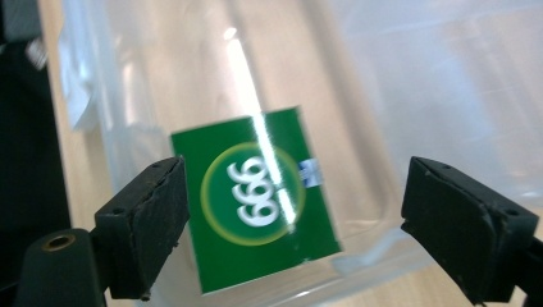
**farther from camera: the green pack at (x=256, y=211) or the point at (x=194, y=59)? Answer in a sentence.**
Of the green pack at (x=256, y=211) and the point at (x=194, y=59), the one sitting further away is the point at (x=194, y=59).

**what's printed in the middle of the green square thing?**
it has three white curly digits, like 9s or 6s, inside a yellowish ring.

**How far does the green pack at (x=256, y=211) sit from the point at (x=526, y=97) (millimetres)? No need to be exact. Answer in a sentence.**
The point at (x=526, y=97) and the green pack at (x=256, y=211) sit about 315 millimeters from each other.

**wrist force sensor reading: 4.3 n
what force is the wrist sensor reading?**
4.3 n

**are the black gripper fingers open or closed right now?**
open

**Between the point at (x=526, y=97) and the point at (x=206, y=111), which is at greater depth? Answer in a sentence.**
Ranking the point at (x=526, y=97) and the point at (x=206, y=111) by depth, the farther comes out as the point at (x=526, y=97).

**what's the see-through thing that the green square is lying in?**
it's a clear plastic bin.

